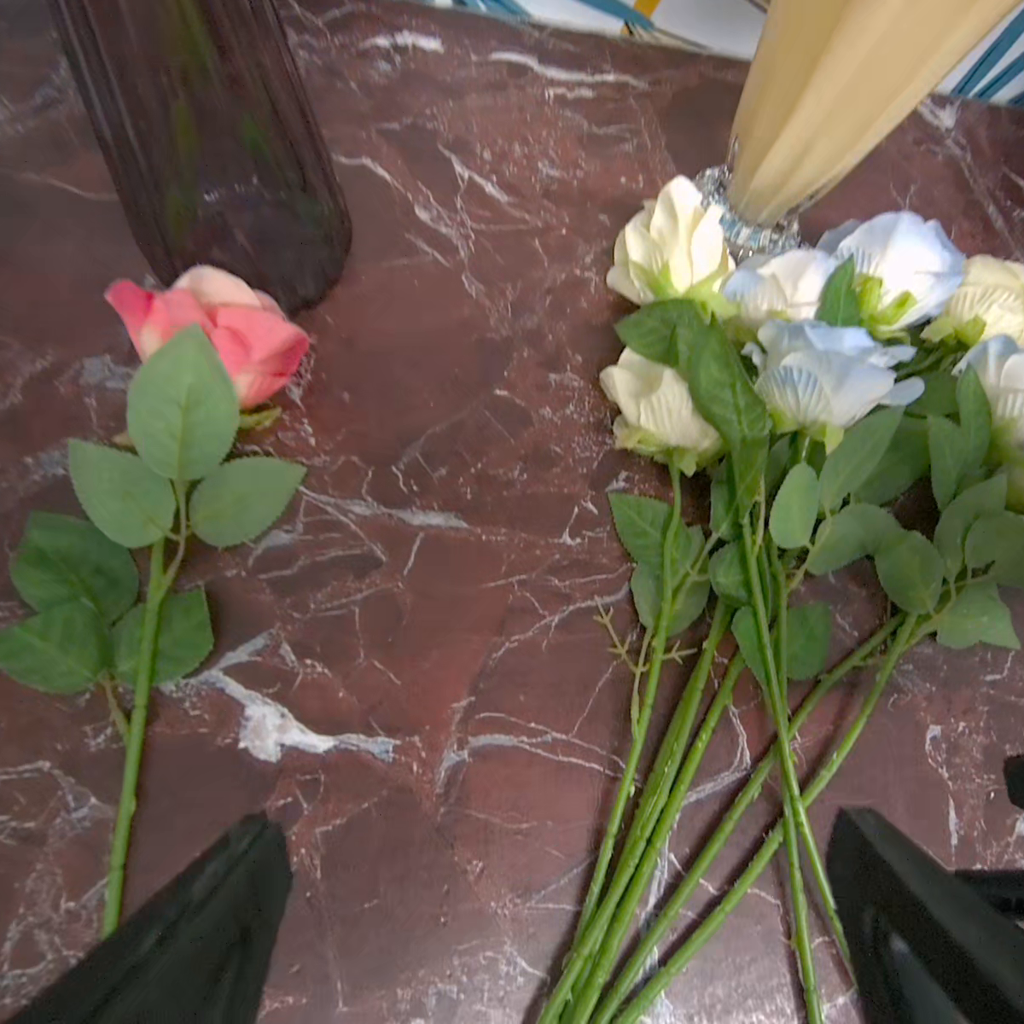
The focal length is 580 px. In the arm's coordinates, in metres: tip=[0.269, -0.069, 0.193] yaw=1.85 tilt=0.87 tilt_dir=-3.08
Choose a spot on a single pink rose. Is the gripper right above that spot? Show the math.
Single pink rose: at (223, 334)
Spot straight below the gripper: (460, 782)
Gap right in the image ~ -0.117 m
Gap up in the image ~ 0.170 m
Image right, in the arm's axes = (cos(yaw), sin(yaw)) = (cos(1.85), sin(1.85)) = (-0.276, 0.961)
Image up, in the arm's axes = (-sin(yaw), cos(yaw)) = (-0.961, -0.276)
Move = gap right * image right + gap up * image up = -0.117 * (-0.276, 0.961) + 0.170 * (-0.961, -0.276) = (-0.131, -0.159) m
Goal = tip + move = (0.269, -0.069) + (-0.131, -0.159) = (0.138, -0.228) m
Length of the move = sqrt((-0.131)**2 + (-0.159)**2) = 0.206 m
Lined up (within 0.02 m)? 0.206 >= 0.02, so no
